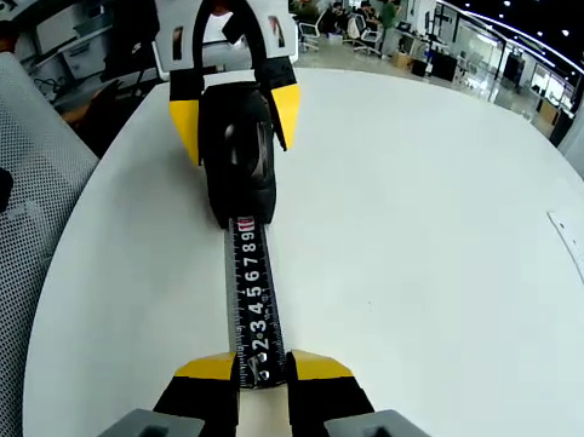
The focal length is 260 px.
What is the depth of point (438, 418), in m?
0.088
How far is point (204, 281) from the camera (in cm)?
15.6
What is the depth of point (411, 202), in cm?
19.1
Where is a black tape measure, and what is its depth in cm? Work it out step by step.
Pixel: (256, 317)
Edge pixels: (233, 304), (275, 299)
Apparent size = √((275 - 233)² + (304 - 299)²) = 42 px
Physical size ≈ 2.3 cm
Distance from the camera = focal length · physical size / apparent size = 260 · 2.3 / 42 = 14.2 cm
